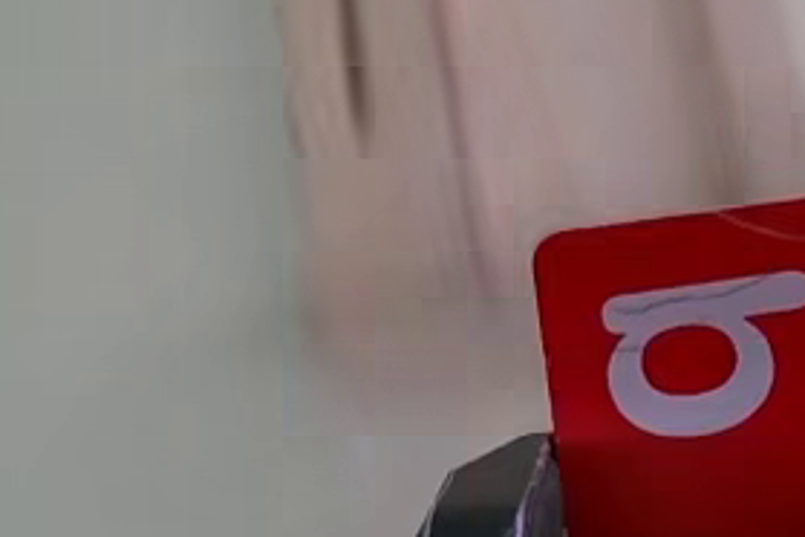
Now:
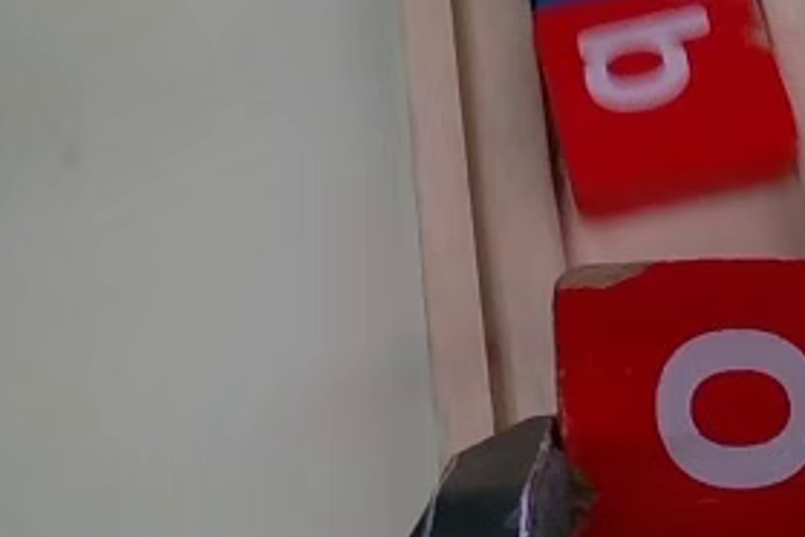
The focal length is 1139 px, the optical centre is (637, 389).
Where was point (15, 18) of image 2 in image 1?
out of view
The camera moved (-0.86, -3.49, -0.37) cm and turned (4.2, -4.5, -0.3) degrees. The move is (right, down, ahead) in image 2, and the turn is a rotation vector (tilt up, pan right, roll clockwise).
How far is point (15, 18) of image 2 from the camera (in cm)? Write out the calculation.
In image 1: out of view, so can't triangulate
Depth by eye ≈ 17.7 cm
